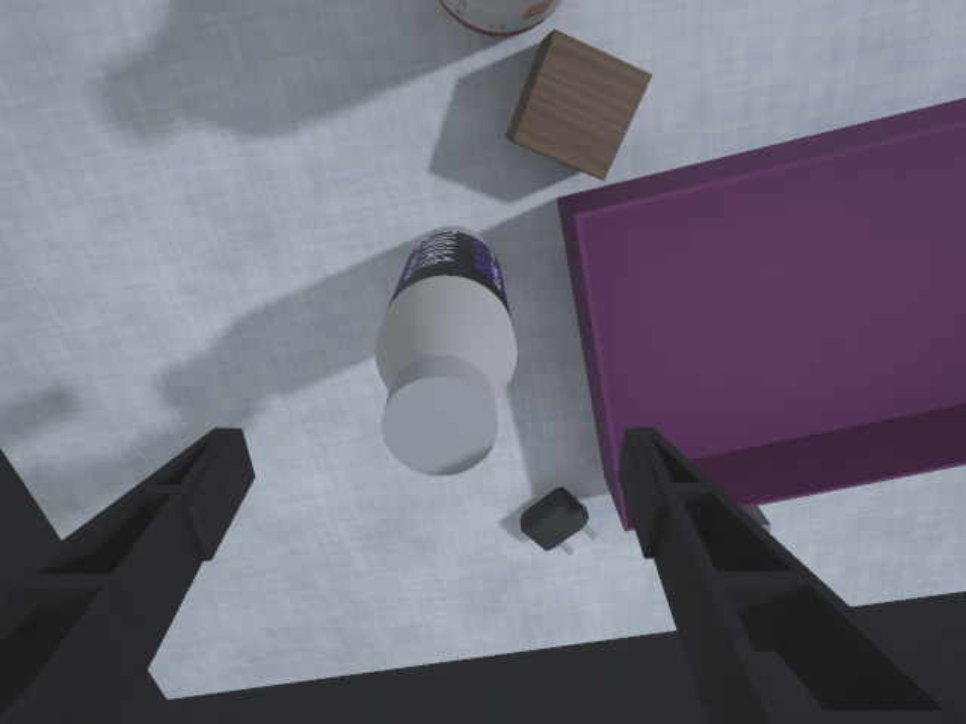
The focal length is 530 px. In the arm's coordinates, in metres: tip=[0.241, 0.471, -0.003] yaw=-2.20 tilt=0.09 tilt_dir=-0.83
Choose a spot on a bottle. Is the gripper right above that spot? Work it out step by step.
Bottle: pixel (446, 344)
Spot straight below the gripper: (438, 421)
Error right in the picture ≈ 0.002 m
Error up in the picture ≈ 0.013 m
Picture right, in the arm's axes = (cos(yaw), sin(yaw)) = (cos(-2.20), sin(-2.20)) = (-0.589, -0.808)
Picture up, in the arm's axes = (-sin(yaw), cos(yaw)) = (0.808, -0.589)
Move = error right × picture right + error up × picture up = 0.002 × (-0.589, -0.808) + 0.013 × (0.808, -0.589) = (0.009, -0.009) m
New position = tip + move = (0.241, 0.471) + (0.009, -0.009) = (0.250, 0.462) m
Distance to move = √(0.009² + (-0.009)²) = 0.013 m
Lined up (within 0.02 m)? 0.013 < 0.02, so yes
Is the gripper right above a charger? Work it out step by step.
Charger: pixel (556, 521)
Spot straight below the gripper: (438, 421)
Error right in the picture ≈ 0.058 m
Error up in the picture ≈ -0.149 m
Picture right, in the arm's axes = (cos(yaw), sin(yaw)) = (cos(-2.20), sin(-2.20)) = (-0.589, -0.808)
Picture up, in the arm's axes = (-sin(yaw), cos(yaw)) = (0.808, -0.589)
Move = error right × picture right + error up × picture up = 0.058 × (-0.589, -0.808) + (-0.149) × (0.808, -0.589) = (-0.155, 0.041) m
New position = tip + move = (0.241, 0.471) + (-0.155, 0.041) = (0.086, 0.512) m
Distance to move = √((-0.155)² + 0.041²) = 0.160 m
Lined up (within 0.02 m)? 0.160 ≥ 0.02, so no
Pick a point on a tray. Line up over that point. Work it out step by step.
Tray: pixel (784, 308)
Spot straight below the gripper: (438, 421)
Error right in the picture ≈ 0.174 m
Error up in the picture ≈ -0.022 m, ignoring height (the point only appears above the landing spot because of the viewpoint)
Picture right, in the arm's axes = (cos(yaw), sin(yaw)) = (cos(-2.20), sin(-2.20)) = (-0.589, -0.808)
Picture up, in the arm's axes = (-sin(yaw), cos(yaw)) = (0.808, -0.589)
Move = error right × picture right + error up × picture up = 0.174 × (-0.589, -0.808) + (-0.022) × (0.808, -0.589) = (-0.120, -0.128) m
New position = tip + move = (0.241, 0.471) + (-0.120, -0.128) = (0.121, 0.343) m
Distance to move = √((-0.120)² + (-0.128)²) = 0.175 m
Lined up before the move (within 0.02 m)? 0.175 ≥ 0.02, so no
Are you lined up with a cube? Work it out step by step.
Cube: pixel (577, 104)
Spot straight below the gripper: (438, 421)
Error right in the picture ≈ 0.050 m
Error up in the picture ≈ 0.074 m
Picture right, in the arm's axes = (cos(yaw), sin(yaw)) = (cos(-2.20), sin(-2.20)) = (-0.589, -0.808)
Picture up, in the arm's axes = (-sin(yaw), cos(yaw)) = (0.808, -0.589)
Move = error right × picture right + error up × picture up = 0.050 × (-0.589, -0.808) + 0.074 × (0.808, -0.589) = (0.030, -0.084) m
New position = tip + move = (0.241, 0.471) + (0.030, -0.084) = (0.271, 0.387) m
Distance to move = √(0.030² + (-0.084)²) = 0.089 m
Lined up (within 0.02 m)? 0.089 ≥ 0.02, so no
